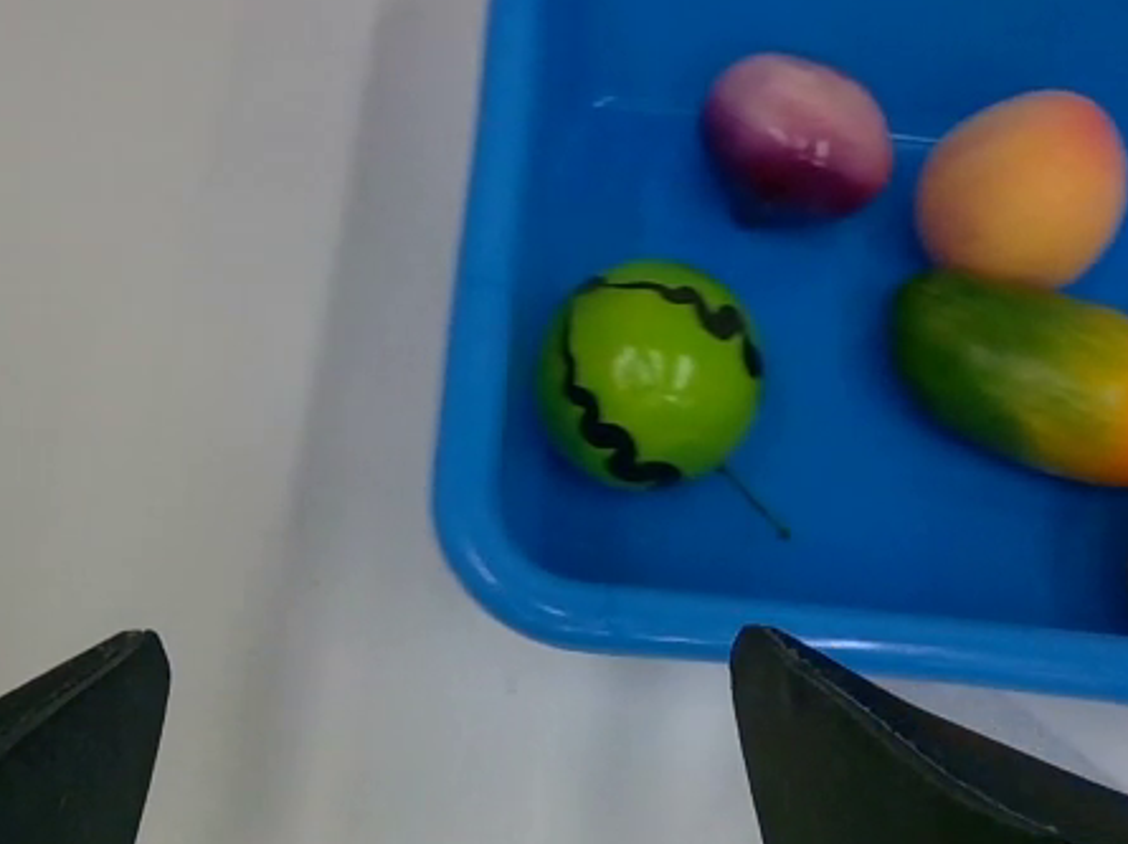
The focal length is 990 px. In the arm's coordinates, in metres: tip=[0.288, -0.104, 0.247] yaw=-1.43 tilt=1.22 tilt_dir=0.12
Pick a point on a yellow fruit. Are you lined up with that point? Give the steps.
Yellow fruit: at (1025, 186)
Spot straight below the gripper: (415, 791)
Offset right in the image ≈ 0.222 m
Offset up in the image ≈ 0.213 m
Image right, in the arm's axes = (cos(yaw), sin(yaw)) = (cos(-1.43), sin(-1.43)) = (0.140, -0.990)
Image up, in the arm's axes = (-sin(yaw), cos(yaw)) = (0.990, 0.140)
Move = offset right × image right + offset up × image up = 0.222 × (0.140, -0.990) + 0.213 × (0.990, 0.140) = (0.242, -0.190) m
Goal = tip + move = (0.288, -0.104) + (0.242, -0.190) = (0.530, -0.294) m
Length of the move = √(0.242² + (-0.190)²) = 0.308 m
Lined up (within 0.02 m)? 0.308 ≥ 0.02, so no
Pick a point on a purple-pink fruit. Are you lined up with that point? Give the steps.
Purple-pink fruit: at (794, 135)
Spot straight below the gripper: (415, 791)
Offset right in the image ≈ 0.141 m
Offset up in the image ≈ 0.241 m
Image right, in the arm's axes = (cos(yaw), sin(yaw)) = (cos(-1.43), sin(-1.43)) = (0.140, -0.990)
Image up, in the arm's axes = (-sin(yaw), cos(yaw)) = (0.990, 0.140)
Move = offset right × image right + offset up × image up = 0.141 × (0.140, -0.990) + 0.241 × (0.990, 0.140) = (0.258, -0.106) m
Goal = tip + move = (0.288, -0.104) + (0.258, -0.106) = (0.546, -0.210) m
Length of the move = √(0.258² + (-0.106)²) = 0.279 m
Lined up (within 0.02 m)? 0.279 ≥ 0.02, so no
